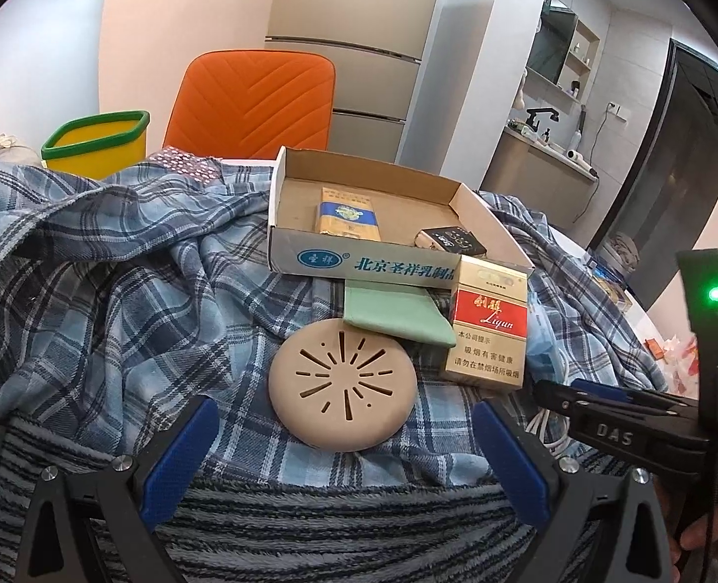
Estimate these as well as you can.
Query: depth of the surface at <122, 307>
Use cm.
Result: 15.1
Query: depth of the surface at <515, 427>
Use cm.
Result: 8.4
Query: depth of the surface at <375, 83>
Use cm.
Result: 84.8
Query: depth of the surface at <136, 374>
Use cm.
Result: 12.9
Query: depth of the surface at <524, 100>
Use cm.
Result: 136.6
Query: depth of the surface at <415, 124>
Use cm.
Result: 140.3
